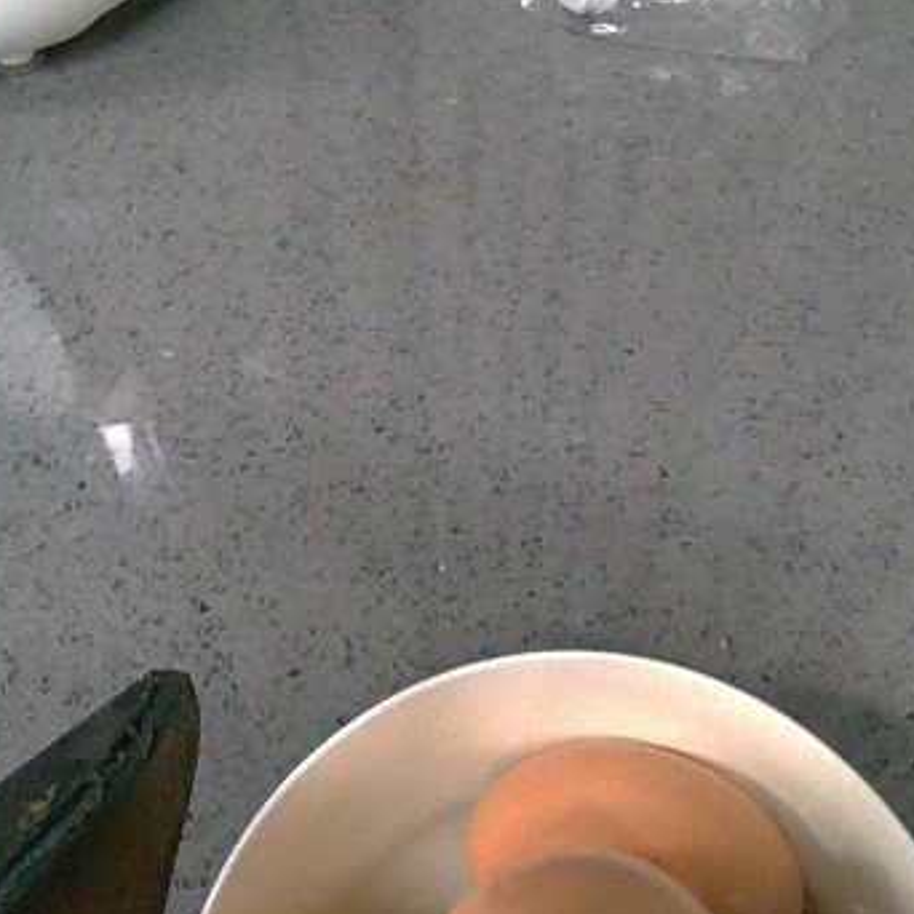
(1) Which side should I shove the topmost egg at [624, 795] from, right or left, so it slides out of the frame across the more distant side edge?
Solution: right
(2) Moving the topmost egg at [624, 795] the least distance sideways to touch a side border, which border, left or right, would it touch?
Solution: right
